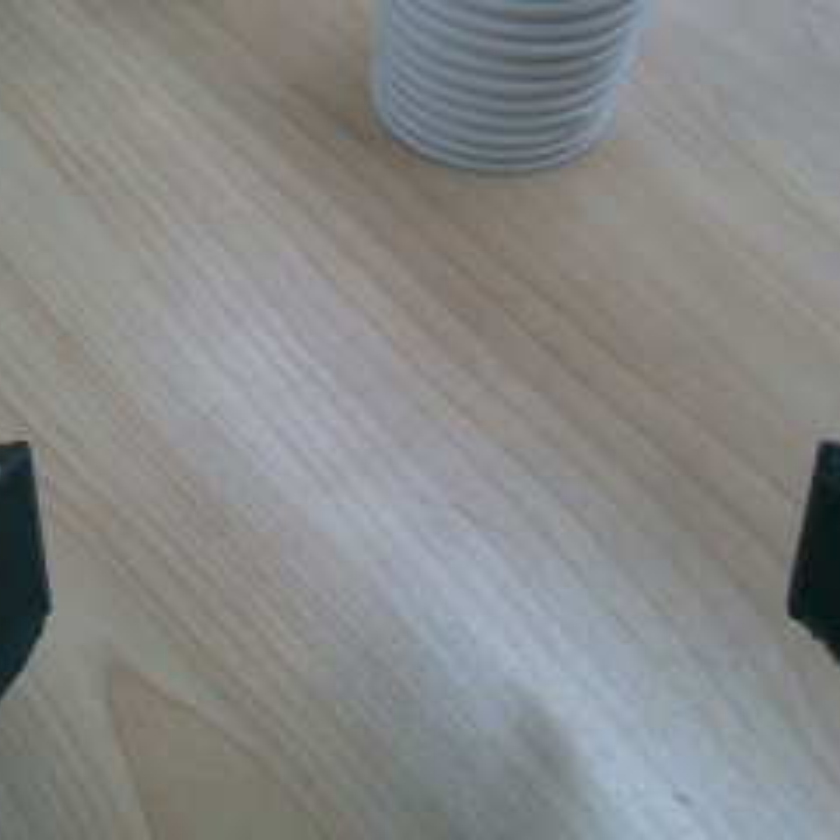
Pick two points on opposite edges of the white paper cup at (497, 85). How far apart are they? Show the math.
Real size ≈ 6.7 cm
Edge pixels: (372, 85), (617, 85)
Size in pixels = 617 - 372 = 245 px
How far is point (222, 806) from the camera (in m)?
0.134
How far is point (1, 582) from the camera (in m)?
0.077
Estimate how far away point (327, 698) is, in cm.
14.3
